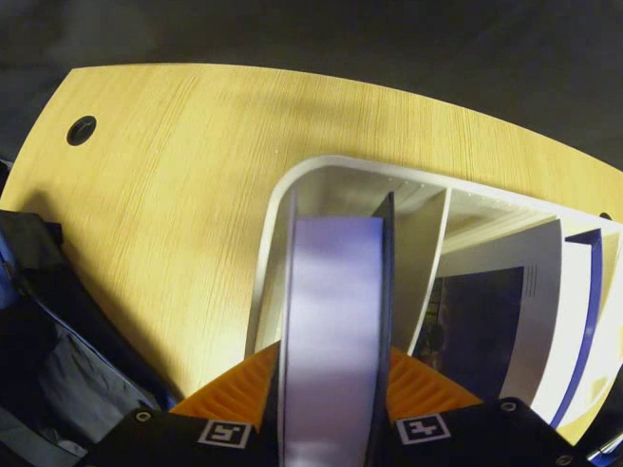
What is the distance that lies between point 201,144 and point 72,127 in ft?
0.794

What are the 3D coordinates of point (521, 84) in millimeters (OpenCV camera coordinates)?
(238, -185, 239)

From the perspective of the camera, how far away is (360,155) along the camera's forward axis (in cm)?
34.0

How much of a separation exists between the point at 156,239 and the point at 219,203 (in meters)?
0.087

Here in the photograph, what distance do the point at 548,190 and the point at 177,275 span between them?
1.680 feet

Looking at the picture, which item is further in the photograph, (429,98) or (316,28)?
(429,98)

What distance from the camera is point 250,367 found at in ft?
0.396

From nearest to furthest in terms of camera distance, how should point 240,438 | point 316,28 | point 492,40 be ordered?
1. point 240,438
2. point 492,40
3. point 316,28

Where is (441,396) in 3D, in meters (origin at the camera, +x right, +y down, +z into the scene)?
(0.048, 0.070, 0.090)

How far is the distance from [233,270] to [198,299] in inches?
2.11

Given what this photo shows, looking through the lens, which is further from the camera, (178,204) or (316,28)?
(178,204)

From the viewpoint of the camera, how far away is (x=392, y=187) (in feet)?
0.512

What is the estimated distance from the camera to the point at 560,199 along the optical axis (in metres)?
0.343

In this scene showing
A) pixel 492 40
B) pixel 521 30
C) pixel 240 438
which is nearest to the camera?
pixel 240 438

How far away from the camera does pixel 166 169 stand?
324 mm

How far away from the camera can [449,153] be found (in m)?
0.347

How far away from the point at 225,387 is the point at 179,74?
0.438 meters

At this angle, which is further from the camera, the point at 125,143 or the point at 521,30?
the point at 125,143

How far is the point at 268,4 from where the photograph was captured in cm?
19.7

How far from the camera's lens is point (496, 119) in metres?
0.361

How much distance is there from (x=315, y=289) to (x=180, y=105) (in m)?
0.355

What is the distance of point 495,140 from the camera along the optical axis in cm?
35.5

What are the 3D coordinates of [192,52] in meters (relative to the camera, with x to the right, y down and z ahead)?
(-0.163, -0.272, 0.316)
